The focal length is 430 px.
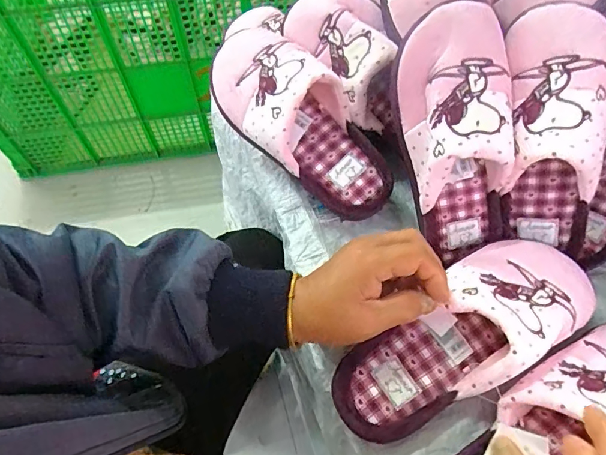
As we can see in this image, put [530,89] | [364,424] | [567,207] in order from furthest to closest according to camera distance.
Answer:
[567,207] > [530,89] > [364,424]

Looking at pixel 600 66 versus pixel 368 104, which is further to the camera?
pixel 368 104

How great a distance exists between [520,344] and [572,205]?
166mm

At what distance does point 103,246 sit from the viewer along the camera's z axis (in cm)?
32.0

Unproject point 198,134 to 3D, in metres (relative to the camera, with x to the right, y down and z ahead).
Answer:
(-0.267, -0.238, 1.104)

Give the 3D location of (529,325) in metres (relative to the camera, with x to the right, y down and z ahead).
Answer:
(0.170, 0.073, 0.323)

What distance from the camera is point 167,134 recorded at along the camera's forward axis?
1086mm

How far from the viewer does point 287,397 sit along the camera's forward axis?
863mm

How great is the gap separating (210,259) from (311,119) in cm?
18.5

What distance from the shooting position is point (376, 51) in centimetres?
40.7

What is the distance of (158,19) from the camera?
1.463 meters

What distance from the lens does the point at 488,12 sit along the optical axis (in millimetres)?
360

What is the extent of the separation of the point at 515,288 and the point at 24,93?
997 mm

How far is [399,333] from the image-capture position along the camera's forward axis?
362 millimetres

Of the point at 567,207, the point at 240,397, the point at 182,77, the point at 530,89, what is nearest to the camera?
the point at 530,89

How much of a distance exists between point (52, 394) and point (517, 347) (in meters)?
0.295

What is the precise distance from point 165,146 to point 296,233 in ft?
2.573

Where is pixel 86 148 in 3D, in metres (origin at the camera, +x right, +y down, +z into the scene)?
(-0.540, -0.196, 1.070)

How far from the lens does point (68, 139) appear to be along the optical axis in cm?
103.4

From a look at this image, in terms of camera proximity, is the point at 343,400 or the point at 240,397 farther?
the point at 240,397

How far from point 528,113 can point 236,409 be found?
17.74 inches

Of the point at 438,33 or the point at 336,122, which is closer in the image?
the point at 438,33

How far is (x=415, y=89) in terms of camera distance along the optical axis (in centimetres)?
37.3
